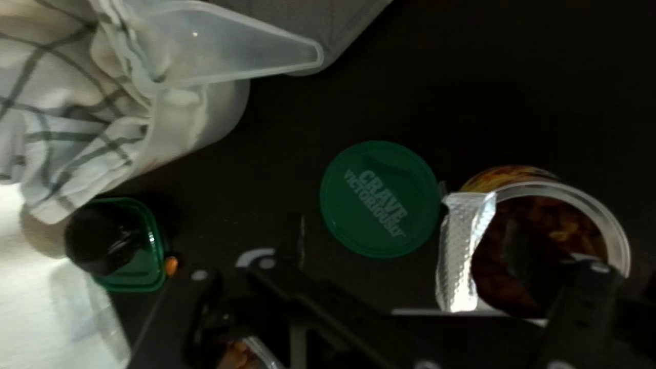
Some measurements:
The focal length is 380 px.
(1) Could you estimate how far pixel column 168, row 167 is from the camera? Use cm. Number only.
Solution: 32.9
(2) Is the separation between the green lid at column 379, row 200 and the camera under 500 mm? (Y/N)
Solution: Y
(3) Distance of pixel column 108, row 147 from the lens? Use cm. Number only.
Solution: 19.6
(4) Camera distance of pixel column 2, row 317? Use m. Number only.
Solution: 0.293
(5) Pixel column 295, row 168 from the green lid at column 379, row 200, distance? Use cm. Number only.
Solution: 7.1
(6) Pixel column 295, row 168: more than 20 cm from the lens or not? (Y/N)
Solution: Y
